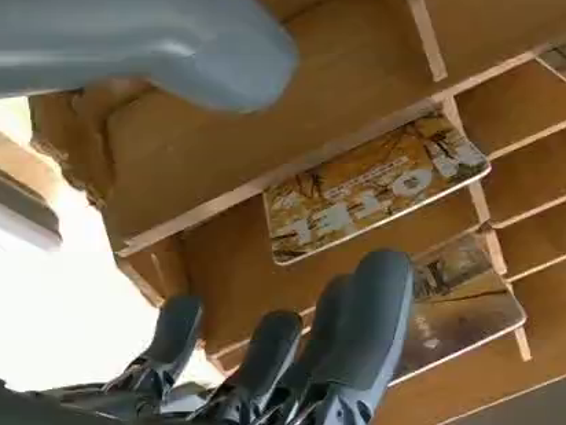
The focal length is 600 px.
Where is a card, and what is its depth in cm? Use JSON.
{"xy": [421, 161], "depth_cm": 14.8}
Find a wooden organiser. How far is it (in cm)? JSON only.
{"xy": [421, 37], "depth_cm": 14.9}
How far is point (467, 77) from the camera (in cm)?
15.5
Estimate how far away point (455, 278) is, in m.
0.191
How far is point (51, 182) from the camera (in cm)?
25.4
